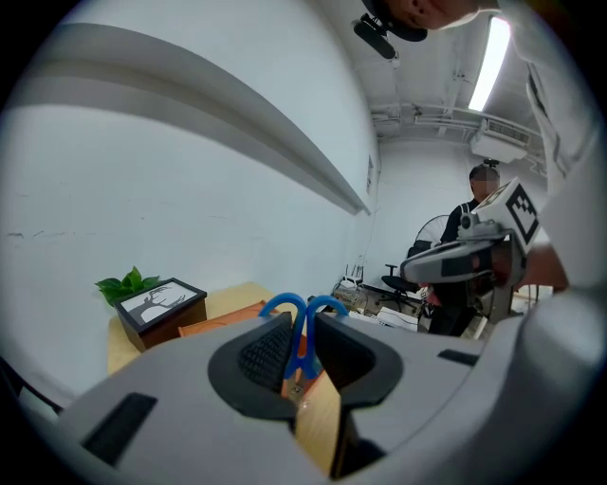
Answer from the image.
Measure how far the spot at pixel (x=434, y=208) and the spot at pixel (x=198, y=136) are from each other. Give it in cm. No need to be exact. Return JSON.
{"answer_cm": 345}
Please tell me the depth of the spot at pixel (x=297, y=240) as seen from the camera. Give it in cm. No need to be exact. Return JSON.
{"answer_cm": 99}
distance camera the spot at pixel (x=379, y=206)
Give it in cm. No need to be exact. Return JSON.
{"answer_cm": 277}
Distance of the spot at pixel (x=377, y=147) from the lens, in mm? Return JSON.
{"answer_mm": 2616}
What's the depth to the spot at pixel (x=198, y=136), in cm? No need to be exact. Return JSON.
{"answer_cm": 36}
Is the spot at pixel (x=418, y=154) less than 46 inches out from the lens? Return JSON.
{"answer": false}
